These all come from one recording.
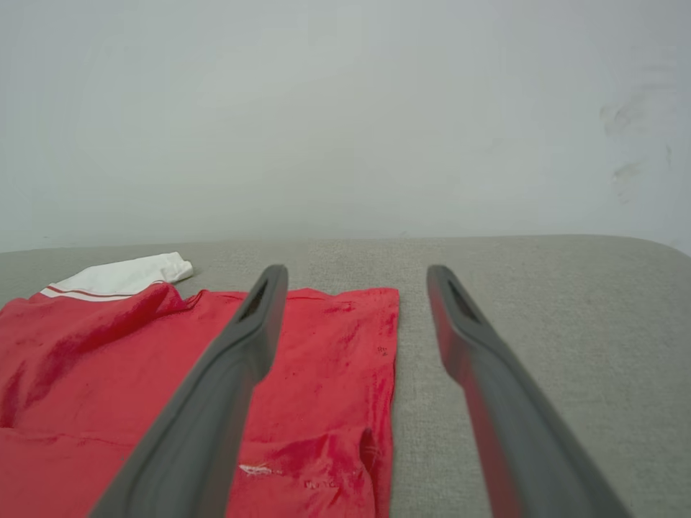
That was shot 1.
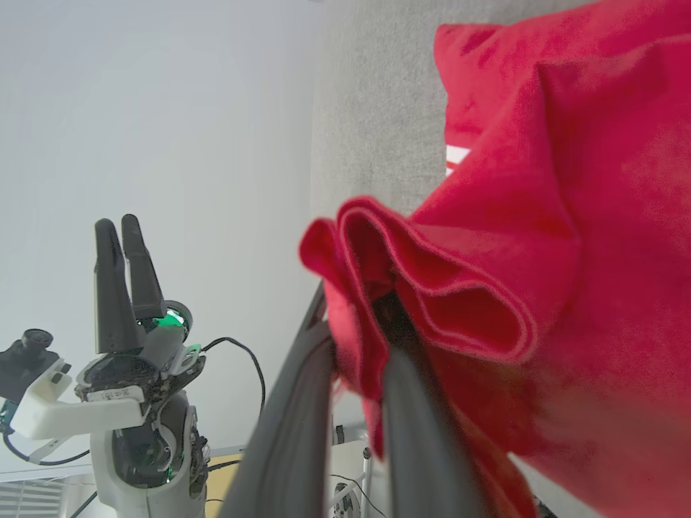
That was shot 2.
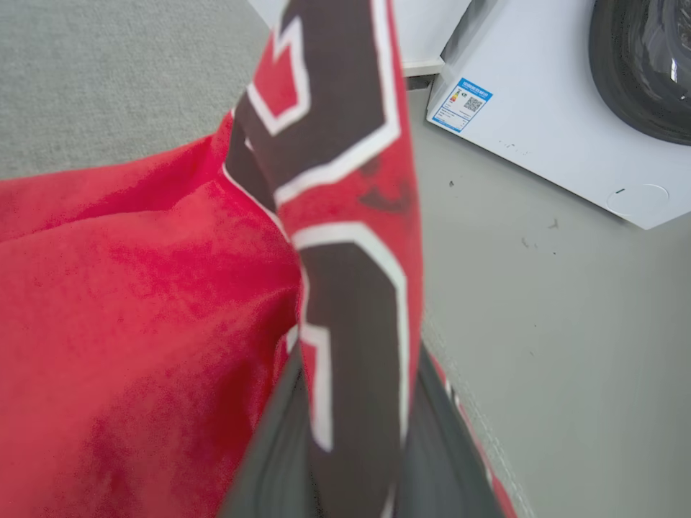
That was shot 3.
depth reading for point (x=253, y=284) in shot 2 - 73 centimetres
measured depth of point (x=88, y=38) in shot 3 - 17 centimetres
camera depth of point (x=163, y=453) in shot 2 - 26 centimetres
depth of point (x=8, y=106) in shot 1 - 62 centimetres
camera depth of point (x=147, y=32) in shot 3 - 18 centimetres
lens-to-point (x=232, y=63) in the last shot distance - 19 centimetres
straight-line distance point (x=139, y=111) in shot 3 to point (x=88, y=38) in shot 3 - 5 centimetres
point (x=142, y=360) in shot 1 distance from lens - 29 centimetres
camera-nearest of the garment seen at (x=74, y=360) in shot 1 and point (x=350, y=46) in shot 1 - The garment seen at (x=74, y=360) in shot 1
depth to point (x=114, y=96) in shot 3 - 16 centimetres
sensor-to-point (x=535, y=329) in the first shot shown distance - 29 centimetres
